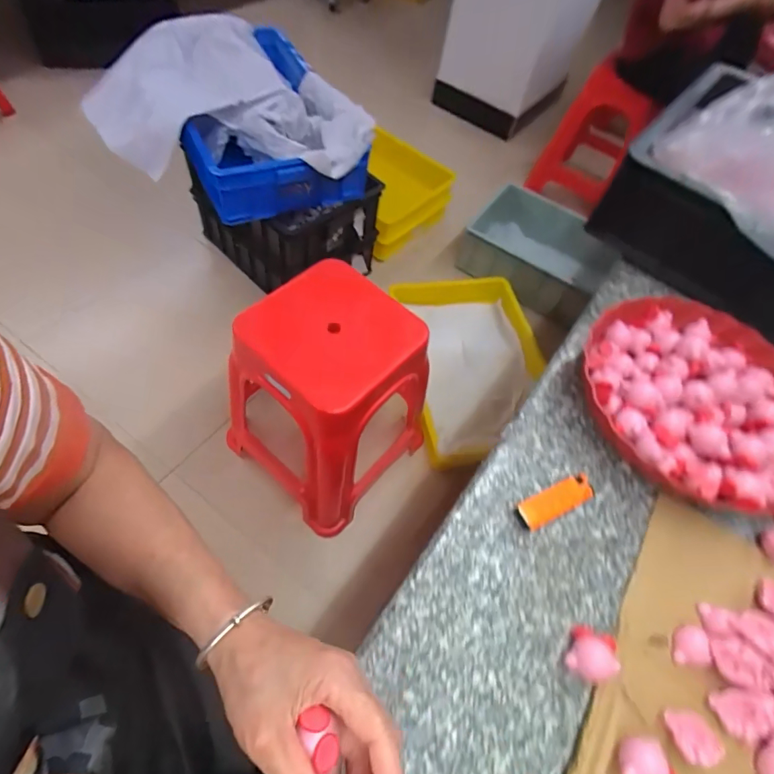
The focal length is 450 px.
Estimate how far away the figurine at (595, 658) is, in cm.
34.3
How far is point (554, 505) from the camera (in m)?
0.401
